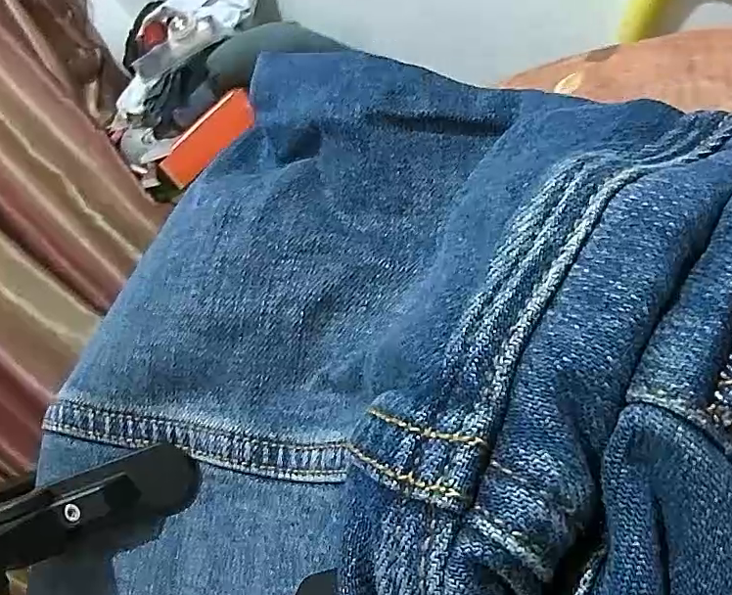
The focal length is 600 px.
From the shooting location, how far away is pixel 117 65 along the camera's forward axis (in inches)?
74.18

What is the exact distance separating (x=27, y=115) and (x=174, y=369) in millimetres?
1805

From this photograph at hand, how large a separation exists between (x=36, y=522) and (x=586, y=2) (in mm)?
1340

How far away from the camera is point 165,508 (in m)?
0.152

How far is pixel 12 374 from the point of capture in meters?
1.503

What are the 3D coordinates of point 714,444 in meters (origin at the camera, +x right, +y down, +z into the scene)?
(0.042, 0.017, 0.063)

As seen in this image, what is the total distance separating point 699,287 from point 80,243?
1.847m

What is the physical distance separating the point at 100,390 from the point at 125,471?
0.117 feet

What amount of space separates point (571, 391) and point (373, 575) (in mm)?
33

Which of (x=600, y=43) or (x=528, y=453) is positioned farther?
(x=600, y=43)

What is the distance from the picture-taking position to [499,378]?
6.9cm

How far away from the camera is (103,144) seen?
5.566 ft

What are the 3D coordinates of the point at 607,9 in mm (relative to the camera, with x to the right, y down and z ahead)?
(481, -642, 1123)

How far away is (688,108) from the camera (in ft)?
1.452

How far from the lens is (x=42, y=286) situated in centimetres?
158.9

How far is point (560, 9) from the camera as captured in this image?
118.7cm

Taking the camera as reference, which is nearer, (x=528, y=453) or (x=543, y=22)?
(x=528, y=453)

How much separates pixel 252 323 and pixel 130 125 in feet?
6.060

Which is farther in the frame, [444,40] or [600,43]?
[444,40]

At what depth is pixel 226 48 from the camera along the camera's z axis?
1.409 m

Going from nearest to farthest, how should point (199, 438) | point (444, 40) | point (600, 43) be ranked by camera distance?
1. point (199, 438)
2. point (600, 43)
3. point (444, 40)

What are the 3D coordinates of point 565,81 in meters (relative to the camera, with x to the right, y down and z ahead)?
(0.177, -0.208, 0.520)

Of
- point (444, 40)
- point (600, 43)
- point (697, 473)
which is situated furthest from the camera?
point (444, 40)
